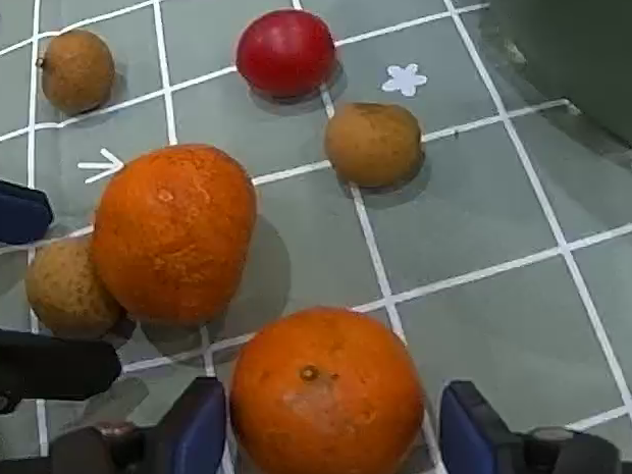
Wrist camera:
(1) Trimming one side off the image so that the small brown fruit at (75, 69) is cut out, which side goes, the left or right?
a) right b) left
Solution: b)
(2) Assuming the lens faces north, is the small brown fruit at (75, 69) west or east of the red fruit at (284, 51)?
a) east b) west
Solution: b)
